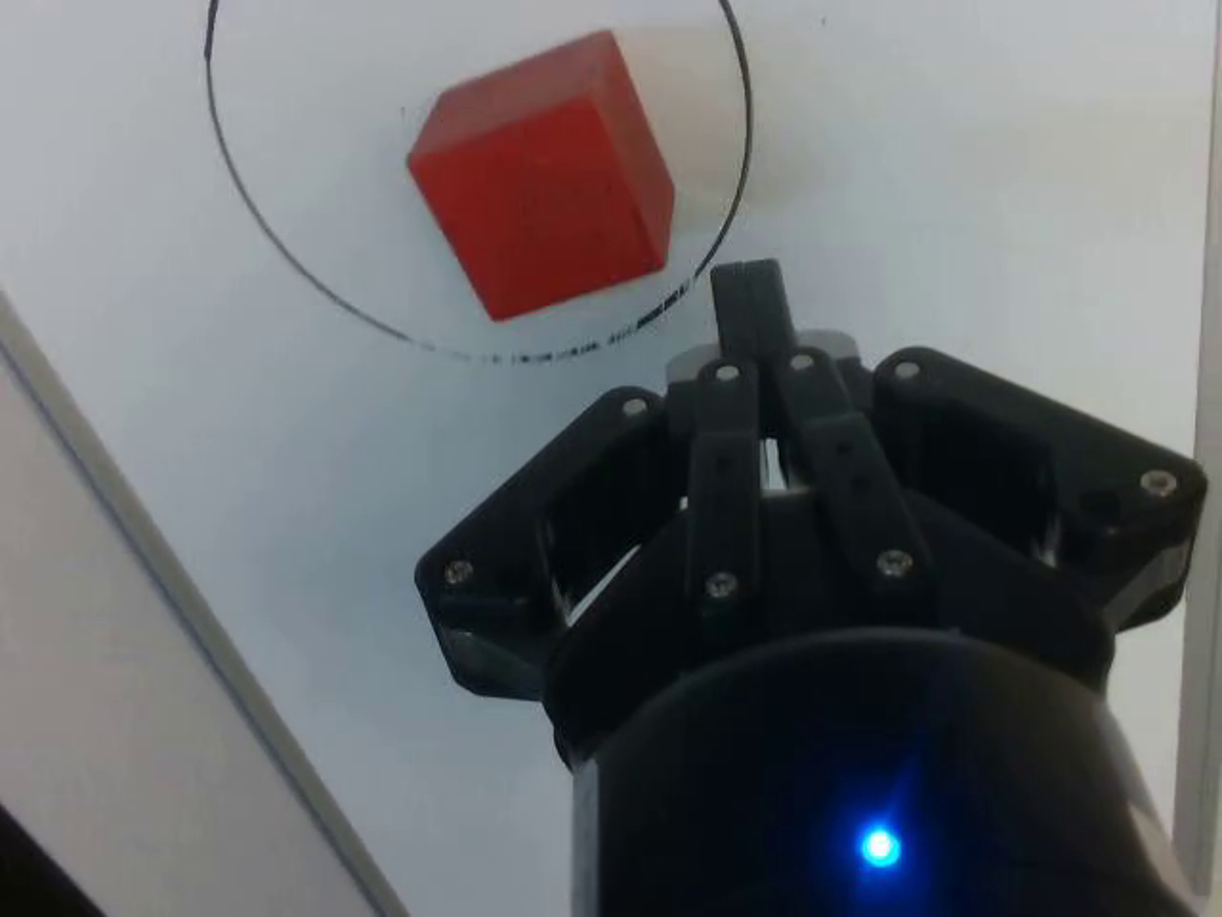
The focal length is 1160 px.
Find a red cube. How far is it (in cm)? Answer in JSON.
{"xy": [545, 172], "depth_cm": 27.0}
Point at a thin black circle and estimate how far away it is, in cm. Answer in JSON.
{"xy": [302, 268], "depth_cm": 35.8}
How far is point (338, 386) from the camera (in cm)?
38.5
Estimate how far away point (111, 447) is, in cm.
41.2
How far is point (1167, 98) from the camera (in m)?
0.300
